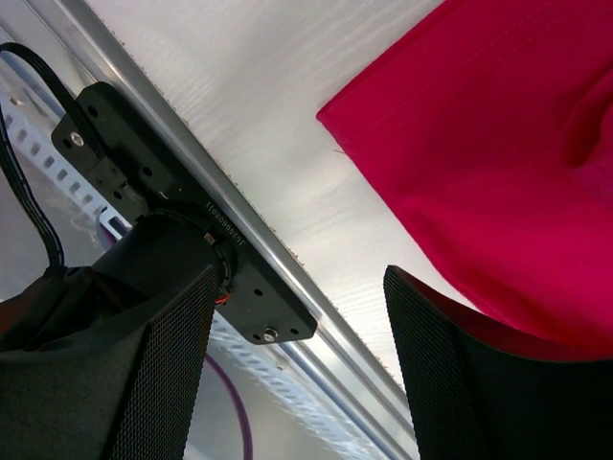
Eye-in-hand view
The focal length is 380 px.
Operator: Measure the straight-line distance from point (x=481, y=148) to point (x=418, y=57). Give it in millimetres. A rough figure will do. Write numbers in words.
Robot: forty-one millimetres
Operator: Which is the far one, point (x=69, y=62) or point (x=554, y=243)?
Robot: point (x=69, y=62)
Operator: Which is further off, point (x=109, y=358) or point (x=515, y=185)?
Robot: point (x=515, y=185)
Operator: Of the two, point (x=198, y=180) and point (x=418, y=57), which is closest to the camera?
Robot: point (x=418, y=57)
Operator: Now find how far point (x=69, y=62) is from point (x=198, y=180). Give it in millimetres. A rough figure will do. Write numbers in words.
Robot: eighty-seven millimetres
